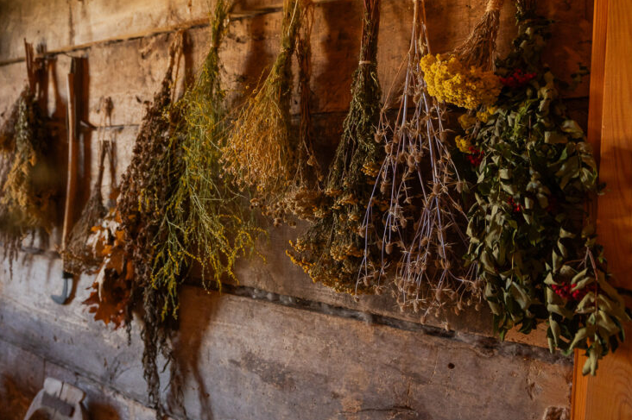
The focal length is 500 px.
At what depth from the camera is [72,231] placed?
192 cm

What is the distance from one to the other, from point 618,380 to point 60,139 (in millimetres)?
2080

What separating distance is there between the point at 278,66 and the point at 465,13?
1.56 ft

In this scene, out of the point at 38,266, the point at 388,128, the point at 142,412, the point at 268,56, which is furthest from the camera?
the point at 38,266

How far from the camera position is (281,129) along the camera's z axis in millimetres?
1265

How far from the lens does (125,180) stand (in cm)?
166

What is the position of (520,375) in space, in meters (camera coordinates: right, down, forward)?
(0.44, 0.35, 1.09)

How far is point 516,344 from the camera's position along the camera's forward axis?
1.10 m

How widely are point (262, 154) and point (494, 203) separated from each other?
590 mm

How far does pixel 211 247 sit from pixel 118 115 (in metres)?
0.67

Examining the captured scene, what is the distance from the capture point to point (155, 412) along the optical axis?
5.82ft

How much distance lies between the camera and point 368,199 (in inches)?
44.8

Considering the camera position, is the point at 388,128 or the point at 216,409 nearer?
the point at 388,128

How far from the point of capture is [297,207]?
3.81ft

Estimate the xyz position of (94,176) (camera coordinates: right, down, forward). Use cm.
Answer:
(-86, -13, 193)

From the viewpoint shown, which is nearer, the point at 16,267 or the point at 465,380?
the point at 465,380

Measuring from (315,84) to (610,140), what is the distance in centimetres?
73

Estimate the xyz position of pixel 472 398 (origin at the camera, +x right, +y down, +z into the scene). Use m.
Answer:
(0.35, 0.43, 1.15)

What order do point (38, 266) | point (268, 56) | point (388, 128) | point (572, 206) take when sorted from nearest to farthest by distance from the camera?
point (572, 206) < point (388, 128) < point (268, 56) < point (38, 266)

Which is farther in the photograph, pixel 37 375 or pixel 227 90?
pixel 37 375

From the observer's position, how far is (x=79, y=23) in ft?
6.43

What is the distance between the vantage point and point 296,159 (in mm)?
1288

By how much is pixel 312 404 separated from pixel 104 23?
1.55 meters
